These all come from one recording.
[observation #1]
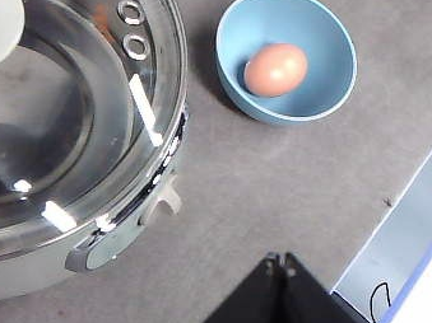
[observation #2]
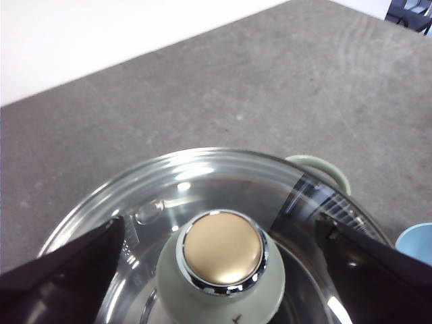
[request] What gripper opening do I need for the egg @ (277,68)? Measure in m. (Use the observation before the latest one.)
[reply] 0.053m
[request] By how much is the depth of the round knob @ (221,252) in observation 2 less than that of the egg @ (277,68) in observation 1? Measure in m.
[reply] 0.324m
